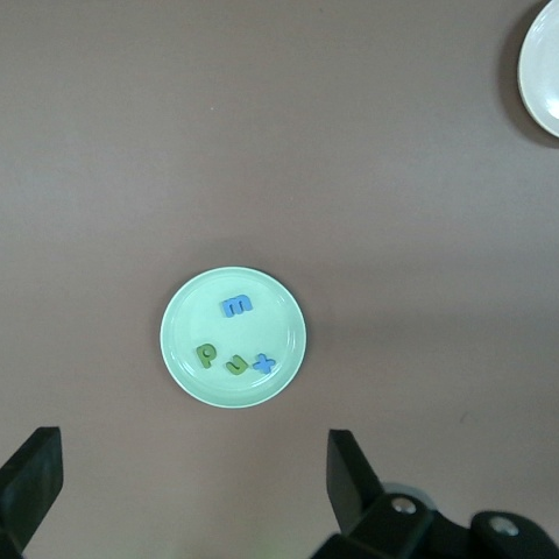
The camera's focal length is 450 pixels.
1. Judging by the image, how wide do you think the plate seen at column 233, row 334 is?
8 inches
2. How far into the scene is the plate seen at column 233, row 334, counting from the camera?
25 inches
